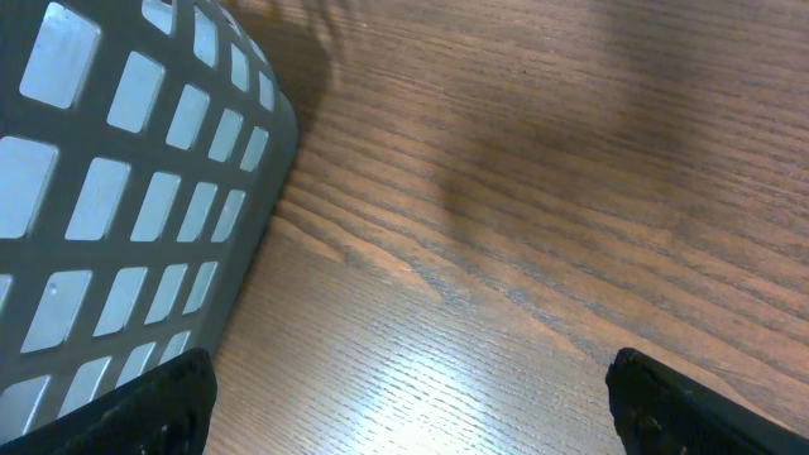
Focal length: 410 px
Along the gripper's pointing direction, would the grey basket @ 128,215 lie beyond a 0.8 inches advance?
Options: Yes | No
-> Yes
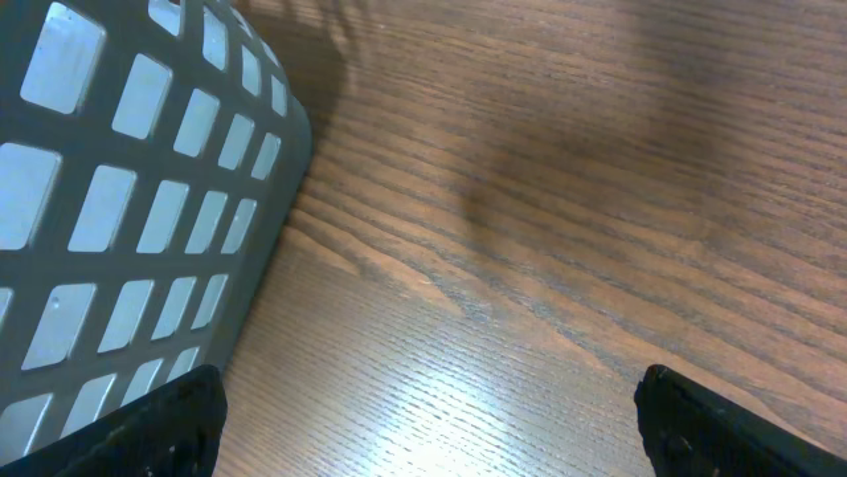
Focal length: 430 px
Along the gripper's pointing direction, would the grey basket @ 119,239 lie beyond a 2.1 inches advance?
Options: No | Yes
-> No
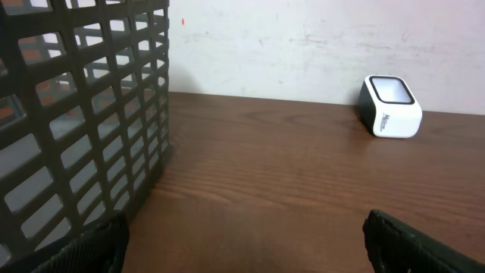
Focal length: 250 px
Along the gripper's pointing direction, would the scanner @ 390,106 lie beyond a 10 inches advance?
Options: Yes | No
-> Yes
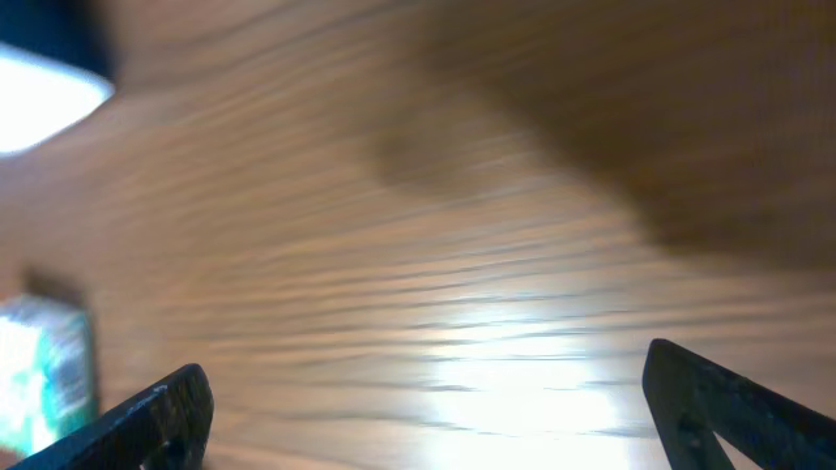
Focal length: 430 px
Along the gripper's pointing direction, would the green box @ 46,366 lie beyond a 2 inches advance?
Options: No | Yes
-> Yes
